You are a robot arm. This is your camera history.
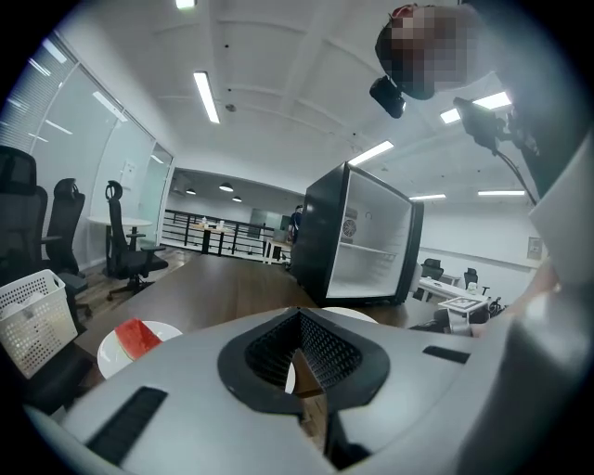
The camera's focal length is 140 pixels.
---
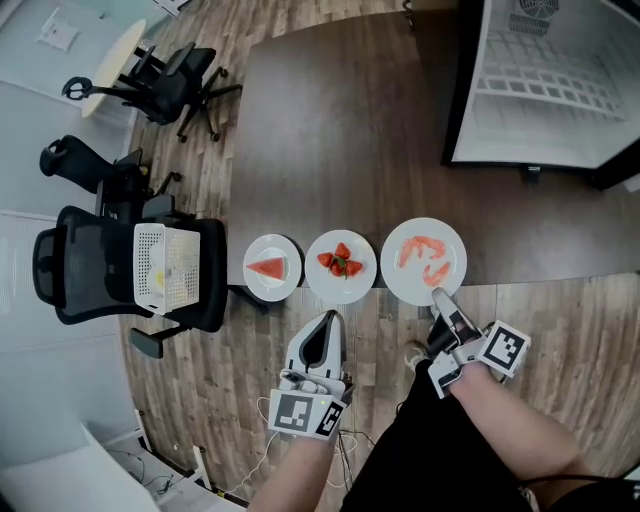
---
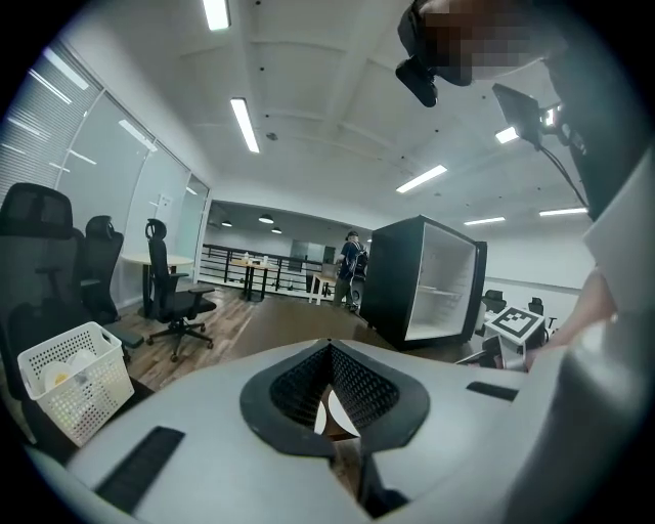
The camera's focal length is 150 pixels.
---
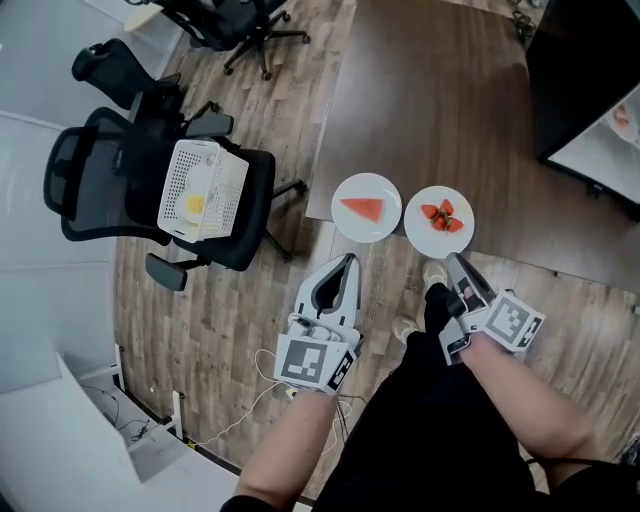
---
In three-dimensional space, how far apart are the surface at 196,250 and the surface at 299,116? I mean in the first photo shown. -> ~4.19 m
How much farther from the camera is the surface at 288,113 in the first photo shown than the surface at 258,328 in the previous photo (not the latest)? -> 2.08 m
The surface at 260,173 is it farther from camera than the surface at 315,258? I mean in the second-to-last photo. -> no
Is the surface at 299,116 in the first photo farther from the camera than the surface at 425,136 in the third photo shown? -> yes
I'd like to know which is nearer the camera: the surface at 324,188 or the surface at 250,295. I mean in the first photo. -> the surface at 250,295
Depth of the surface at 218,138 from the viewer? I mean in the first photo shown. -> ~2.89 m
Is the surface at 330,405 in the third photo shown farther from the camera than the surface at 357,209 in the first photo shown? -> no
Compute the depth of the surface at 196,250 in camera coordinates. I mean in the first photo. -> ~3.23 m
